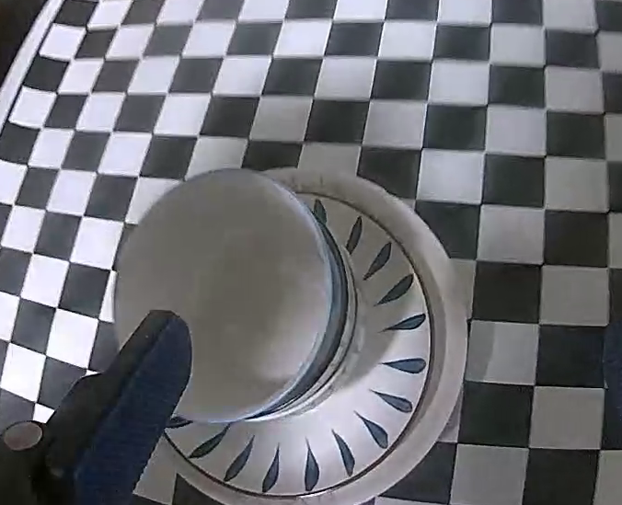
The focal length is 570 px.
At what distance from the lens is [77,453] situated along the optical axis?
83 mm

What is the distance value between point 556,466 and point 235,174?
0.822 ft

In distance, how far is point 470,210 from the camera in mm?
376

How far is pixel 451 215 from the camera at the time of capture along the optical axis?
14.90 inches

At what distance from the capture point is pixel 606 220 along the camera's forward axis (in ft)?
1.146

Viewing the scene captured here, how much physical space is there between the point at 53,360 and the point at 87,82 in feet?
0.862

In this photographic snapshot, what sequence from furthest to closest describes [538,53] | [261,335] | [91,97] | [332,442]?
[91,97]
[538,53]
[332,442]
[261,335]

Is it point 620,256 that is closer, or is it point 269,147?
point 620,256

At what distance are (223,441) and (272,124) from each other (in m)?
0.239

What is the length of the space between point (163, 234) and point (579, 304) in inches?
9.96

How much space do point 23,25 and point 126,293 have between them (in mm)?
451

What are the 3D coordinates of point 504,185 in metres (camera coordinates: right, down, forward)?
(0.133, -0.045, 0.376)

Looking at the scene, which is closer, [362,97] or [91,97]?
[362,97]

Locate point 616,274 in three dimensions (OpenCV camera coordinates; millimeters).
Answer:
(197, 19, 336)

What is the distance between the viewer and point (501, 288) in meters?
0.354

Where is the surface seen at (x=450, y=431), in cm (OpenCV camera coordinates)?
(8.2, 11.2, 33.4)

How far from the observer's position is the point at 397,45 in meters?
0.436

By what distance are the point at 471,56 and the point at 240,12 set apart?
217 millimetres

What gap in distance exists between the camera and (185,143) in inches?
17.85

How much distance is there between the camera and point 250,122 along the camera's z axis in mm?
444

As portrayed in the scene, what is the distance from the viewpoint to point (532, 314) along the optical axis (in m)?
0.343

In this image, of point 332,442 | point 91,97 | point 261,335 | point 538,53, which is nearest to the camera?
point 261,335
